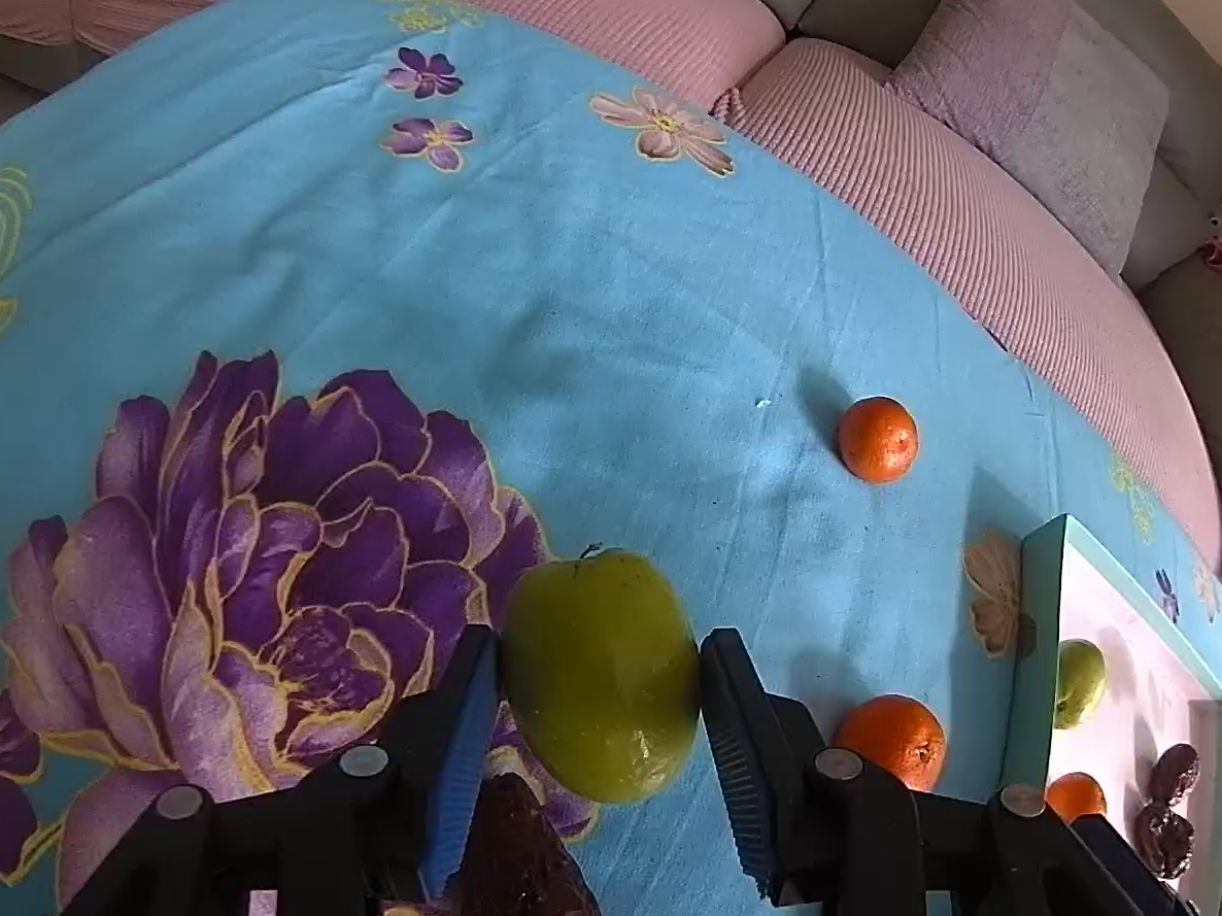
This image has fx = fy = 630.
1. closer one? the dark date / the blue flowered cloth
the dark date
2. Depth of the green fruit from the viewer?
~102 millimeters
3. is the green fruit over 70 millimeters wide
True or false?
false
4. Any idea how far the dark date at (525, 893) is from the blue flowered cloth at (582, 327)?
~185 millimeters
